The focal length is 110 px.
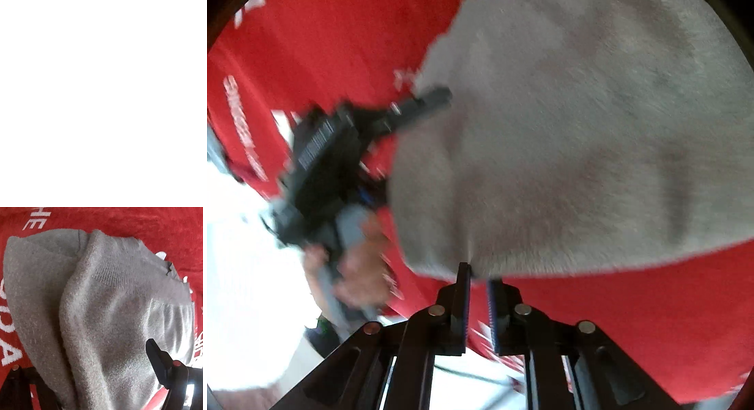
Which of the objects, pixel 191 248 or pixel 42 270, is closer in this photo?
pixel 42 270

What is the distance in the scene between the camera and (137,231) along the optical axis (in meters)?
0.14

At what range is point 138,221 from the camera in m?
0.11

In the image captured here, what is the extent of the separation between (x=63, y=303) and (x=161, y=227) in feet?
0.53

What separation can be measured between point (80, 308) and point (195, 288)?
56.5 cm

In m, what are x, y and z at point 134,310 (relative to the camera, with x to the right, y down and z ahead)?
(0.043, 0.003, 0.146)

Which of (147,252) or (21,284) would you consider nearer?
(21,284)

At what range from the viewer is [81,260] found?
12.2 centimetres

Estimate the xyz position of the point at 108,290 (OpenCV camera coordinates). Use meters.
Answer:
(0.009, -0.022, 0.138)

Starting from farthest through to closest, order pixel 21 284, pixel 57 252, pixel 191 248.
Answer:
pixel 191 248 > pixel 57 252 > pixel 21 284

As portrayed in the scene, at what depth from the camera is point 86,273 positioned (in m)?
0.12

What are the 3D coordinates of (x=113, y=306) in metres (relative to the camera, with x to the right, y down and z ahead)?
(0.015, -0.002, 0.137)

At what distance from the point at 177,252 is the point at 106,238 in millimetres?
148

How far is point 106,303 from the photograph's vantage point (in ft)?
0.44

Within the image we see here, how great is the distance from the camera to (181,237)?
4.83 inches

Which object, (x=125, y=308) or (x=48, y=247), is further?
(x=125, y=308)

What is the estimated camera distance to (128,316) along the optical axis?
0.14 metres

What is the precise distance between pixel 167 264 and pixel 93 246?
0.604 ft

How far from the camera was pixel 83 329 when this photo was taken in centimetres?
11.6

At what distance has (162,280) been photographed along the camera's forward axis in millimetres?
201

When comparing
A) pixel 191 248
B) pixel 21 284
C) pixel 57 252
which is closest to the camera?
pixel 21 284

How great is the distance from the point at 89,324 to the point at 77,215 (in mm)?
135

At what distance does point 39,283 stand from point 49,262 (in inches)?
1.02
